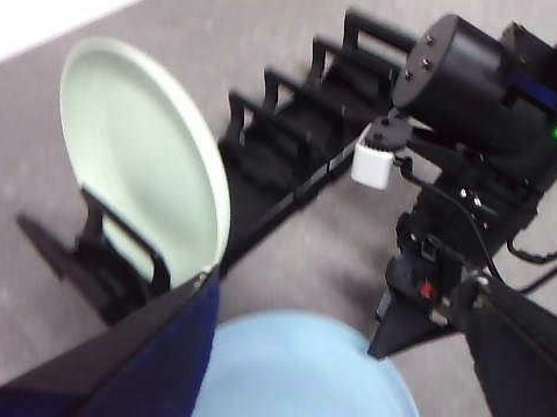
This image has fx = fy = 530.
Input: If you read the photo like a line of English text, does the green plate at (143, 152) come before or after the middle?
Output: before
Input: If a hook dragged the green plate at (143, 152) horizontally until it reached the nearer side edge of the picture, would it move right or left?
Output: left
